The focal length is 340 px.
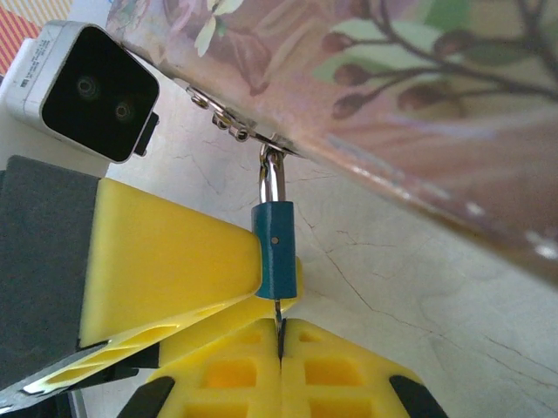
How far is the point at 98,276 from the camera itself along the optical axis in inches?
2.61

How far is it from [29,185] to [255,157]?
0.133 m

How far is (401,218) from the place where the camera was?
12.2 centimetres

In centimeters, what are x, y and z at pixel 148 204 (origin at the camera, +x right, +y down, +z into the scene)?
(-2.7, -0.1, 7.3)

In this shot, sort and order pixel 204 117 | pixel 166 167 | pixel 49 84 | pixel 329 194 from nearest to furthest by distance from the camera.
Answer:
pixel 49 84, pixel 329 194, pixel 204 117, pixel 166 167

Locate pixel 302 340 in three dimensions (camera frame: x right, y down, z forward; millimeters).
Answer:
(6, 31, 80)

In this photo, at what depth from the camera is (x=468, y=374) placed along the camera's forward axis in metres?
0.095

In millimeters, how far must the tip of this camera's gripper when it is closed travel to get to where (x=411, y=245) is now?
56

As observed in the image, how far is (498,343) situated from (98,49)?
6.43 inches

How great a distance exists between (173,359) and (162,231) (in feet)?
0.239

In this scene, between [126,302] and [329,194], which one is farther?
[329,194]

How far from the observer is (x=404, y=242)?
0.119m

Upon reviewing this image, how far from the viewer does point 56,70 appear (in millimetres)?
118

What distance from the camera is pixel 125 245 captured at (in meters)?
0.069

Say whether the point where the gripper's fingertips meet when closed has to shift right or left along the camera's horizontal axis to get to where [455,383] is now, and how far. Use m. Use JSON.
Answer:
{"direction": "right", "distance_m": 0.050}

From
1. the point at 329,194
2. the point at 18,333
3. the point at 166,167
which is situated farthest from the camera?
the point at 166,167

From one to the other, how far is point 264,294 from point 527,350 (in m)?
0.070

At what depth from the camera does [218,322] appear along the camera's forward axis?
0.396ft

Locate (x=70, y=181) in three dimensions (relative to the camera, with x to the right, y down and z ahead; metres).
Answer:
(-0.044, -0.006, 0.073)

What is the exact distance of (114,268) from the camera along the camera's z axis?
0.067 m

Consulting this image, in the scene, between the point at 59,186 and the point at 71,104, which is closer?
the point at 59,186

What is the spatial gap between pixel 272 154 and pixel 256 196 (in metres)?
0.095

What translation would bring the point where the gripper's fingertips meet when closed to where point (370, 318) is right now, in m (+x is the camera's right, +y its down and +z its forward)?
(0.032, 0.003, 0.028)

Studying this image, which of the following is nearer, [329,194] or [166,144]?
[329,194]

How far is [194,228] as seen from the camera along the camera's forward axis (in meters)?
0.078

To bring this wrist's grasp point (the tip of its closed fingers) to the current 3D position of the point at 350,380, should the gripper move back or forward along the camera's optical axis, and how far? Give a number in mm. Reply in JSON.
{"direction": "back", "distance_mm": 22}
